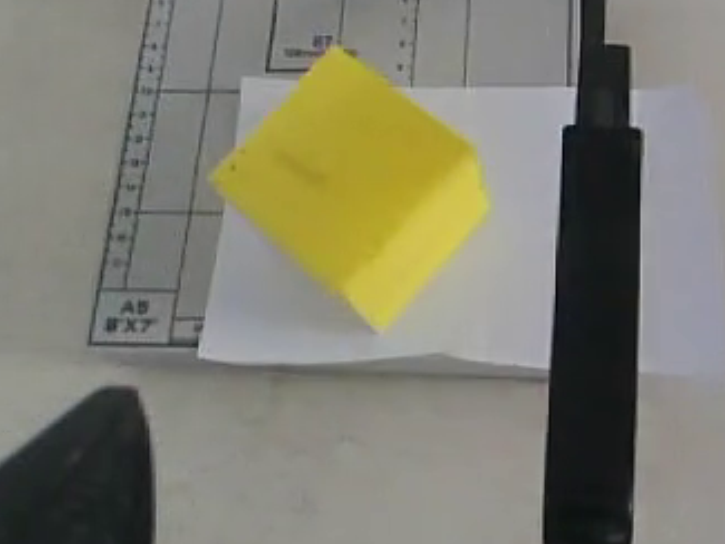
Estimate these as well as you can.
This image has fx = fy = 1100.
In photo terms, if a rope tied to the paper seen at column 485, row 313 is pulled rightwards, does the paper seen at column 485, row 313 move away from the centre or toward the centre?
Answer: away from the centre
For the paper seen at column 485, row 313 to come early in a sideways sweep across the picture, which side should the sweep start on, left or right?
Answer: right
